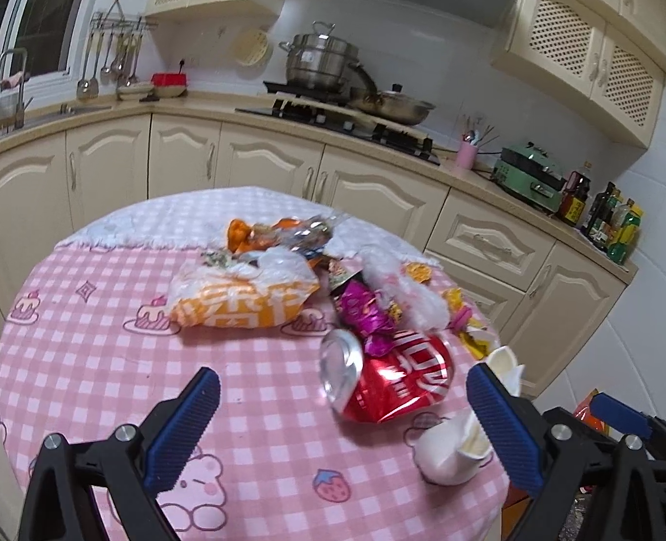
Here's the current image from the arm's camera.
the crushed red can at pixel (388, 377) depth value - 21 cm.
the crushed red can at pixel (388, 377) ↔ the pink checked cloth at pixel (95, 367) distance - 23 cm.
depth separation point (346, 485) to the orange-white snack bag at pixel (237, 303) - 8 cm.
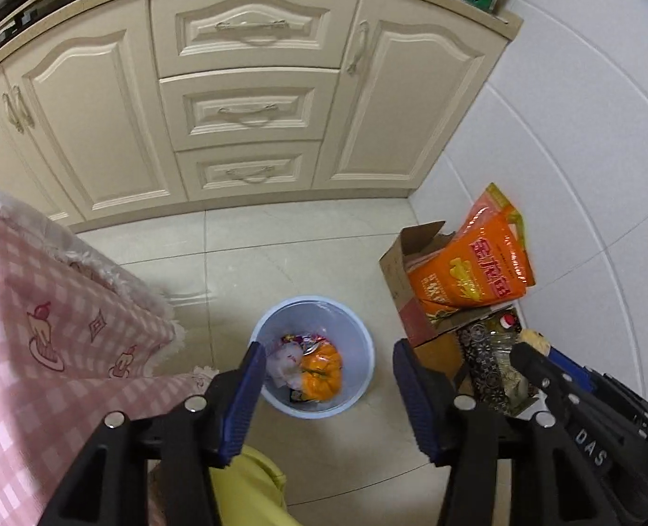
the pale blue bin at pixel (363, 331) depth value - 58 cm.
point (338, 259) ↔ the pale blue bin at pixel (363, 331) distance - 40 cm.
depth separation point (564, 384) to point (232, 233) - 83 cm.
